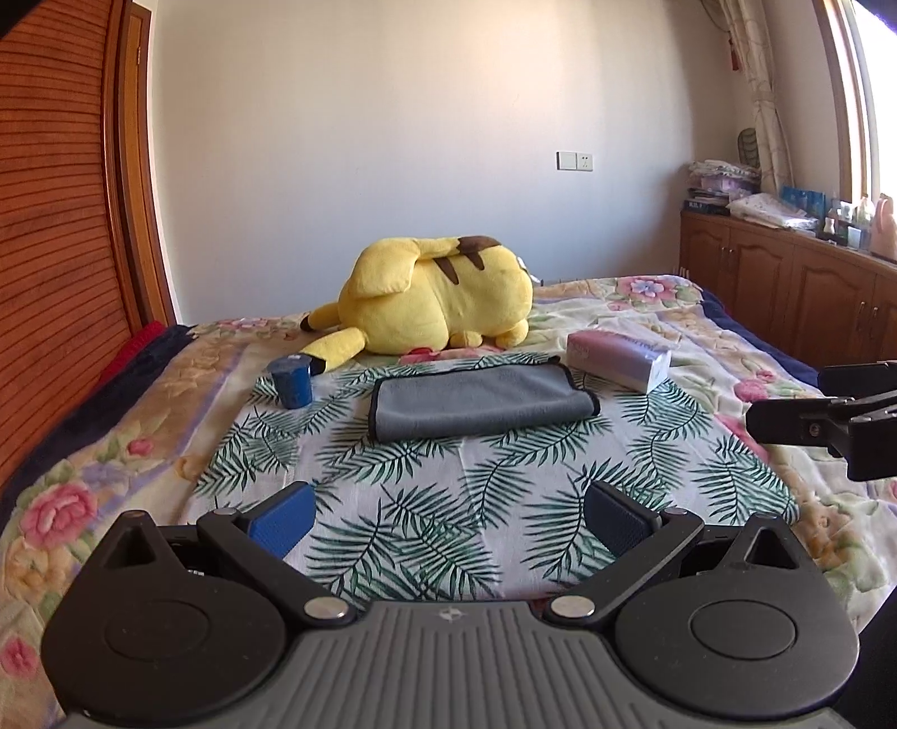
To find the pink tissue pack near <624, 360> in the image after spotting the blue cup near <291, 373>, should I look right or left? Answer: Right
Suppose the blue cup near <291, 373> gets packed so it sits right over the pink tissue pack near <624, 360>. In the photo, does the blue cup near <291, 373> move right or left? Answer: Right
